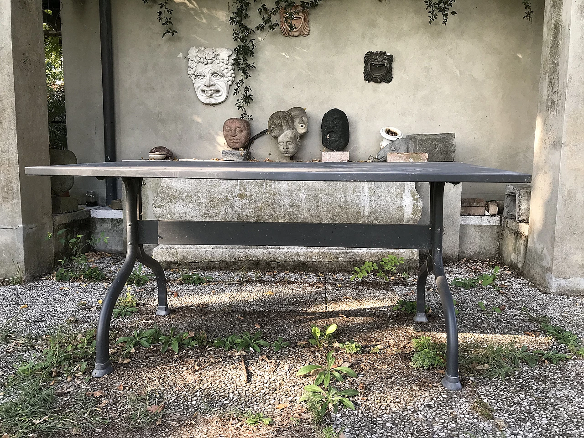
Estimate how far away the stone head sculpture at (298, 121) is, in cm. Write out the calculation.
Endpoints: (293, 107), (305, 132)
True size ≈ 31.4 cm
Apparent size = √((305 − 293)² + (132 − 107)²) = 28 px
Focal length ≈ 430 px
Depth = focal length × true size / apparent size = 430 × 31.4 / 28 = 482.2 cm
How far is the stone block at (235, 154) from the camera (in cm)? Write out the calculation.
Endpoints: (221, 155), (249, 155)
True size ≈ 30.3 cm
Apparent size = 249 − 221 = 28 px
Depth = focal length × true size / apparent size = 430 × 30.3 / 28 = 465.3 cm
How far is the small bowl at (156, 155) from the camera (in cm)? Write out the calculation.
Endpoints: (148, 156), (166, 156)
True size ≈ 19.3 cm
Apparent size = 166 − 148 = 18 px
Depth = focal length × true size / apparent size = 430 × 19.3 / 18 = 461.1 cm
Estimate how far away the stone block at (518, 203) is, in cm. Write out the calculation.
Endpoints: (518, 183), (518, 221)
True size ≈ 34.0 cm
Apparent size = 221 − 183 = 38 px
Depth = focal length × true size / apparent size = 430 × 34.0 / 38 = 384.7 cm
